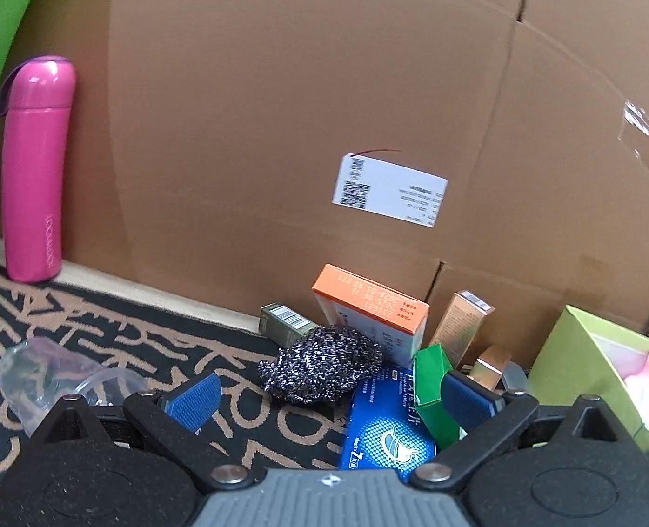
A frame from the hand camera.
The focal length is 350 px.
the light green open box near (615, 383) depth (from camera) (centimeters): 16.0
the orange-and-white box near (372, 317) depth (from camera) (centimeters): 17.7
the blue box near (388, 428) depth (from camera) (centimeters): 18.0
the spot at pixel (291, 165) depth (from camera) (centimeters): 23.1
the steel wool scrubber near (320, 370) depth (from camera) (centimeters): 19.4
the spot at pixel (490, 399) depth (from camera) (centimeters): 9.0
